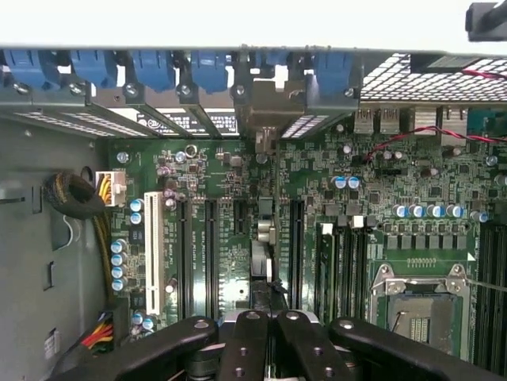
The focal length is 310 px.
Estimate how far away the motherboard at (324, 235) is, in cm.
23.1
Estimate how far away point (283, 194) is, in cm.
22.9
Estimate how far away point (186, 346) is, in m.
0.090
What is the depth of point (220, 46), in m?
0.075
